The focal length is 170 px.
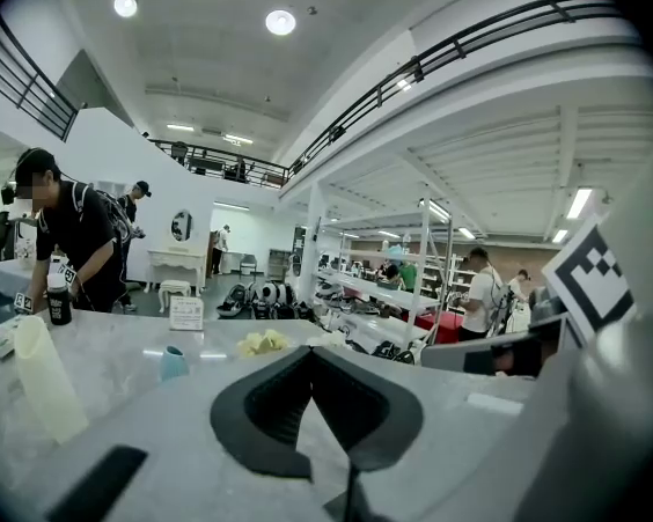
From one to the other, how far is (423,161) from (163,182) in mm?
4514

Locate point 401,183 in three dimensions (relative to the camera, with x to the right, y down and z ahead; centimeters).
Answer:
(145.6, -148.7, 311.5)

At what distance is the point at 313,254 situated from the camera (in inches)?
119.70

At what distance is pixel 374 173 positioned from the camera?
288.8cm

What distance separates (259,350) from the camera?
333 mm

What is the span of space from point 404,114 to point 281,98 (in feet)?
16.79

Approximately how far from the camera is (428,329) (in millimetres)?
1797

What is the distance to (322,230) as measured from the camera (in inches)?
126.63

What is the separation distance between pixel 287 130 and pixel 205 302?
6.66 metres

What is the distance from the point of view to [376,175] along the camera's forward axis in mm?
2948

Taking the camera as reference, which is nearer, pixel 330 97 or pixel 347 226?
pixel 347 226

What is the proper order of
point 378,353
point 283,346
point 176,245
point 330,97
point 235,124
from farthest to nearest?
point 235,124, point 330,97, point 176,245, point 378,353, point 283,346

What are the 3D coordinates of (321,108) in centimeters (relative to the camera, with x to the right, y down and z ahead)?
(-6.2, -410.7, 381.2)

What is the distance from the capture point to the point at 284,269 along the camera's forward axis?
614.7 cm

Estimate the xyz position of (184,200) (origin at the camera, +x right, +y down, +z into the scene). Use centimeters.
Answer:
(-270.5, -117.2, 265.0)

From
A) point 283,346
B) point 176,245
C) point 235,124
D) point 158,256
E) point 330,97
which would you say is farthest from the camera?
point 235,124

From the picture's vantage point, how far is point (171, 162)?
237.8 centimetres

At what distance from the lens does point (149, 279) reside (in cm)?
219.6

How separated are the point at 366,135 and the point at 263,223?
4.57 metres

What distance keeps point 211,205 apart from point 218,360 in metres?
3.65

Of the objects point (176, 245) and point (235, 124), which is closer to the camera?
point (176, 245)

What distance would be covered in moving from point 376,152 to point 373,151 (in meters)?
0.06

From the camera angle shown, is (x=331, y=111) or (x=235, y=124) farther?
(x=235, y=124)
